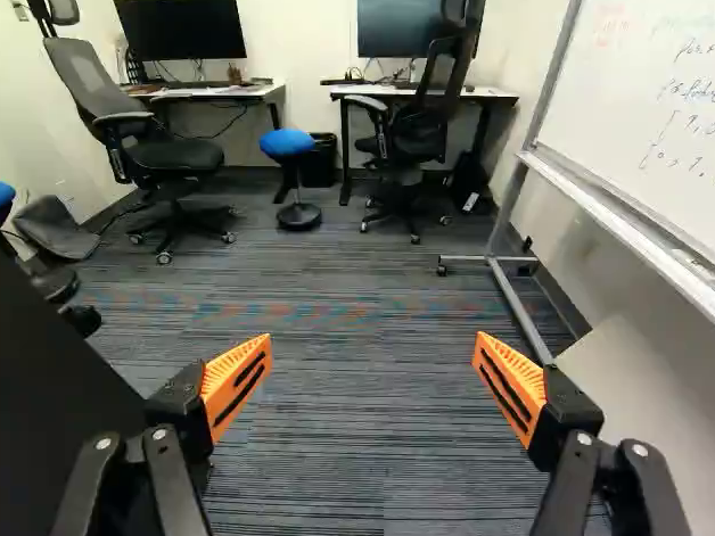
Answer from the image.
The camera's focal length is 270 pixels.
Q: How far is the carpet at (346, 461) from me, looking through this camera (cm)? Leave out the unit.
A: 83.5
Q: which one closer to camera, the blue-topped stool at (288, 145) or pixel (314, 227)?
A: blue-topped stool at (288, 145)
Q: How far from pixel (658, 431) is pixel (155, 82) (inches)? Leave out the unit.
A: 138.8
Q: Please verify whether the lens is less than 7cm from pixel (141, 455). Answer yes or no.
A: No.
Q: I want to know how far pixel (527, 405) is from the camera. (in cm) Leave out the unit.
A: 11.7
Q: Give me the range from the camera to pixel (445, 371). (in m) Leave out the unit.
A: 1.073
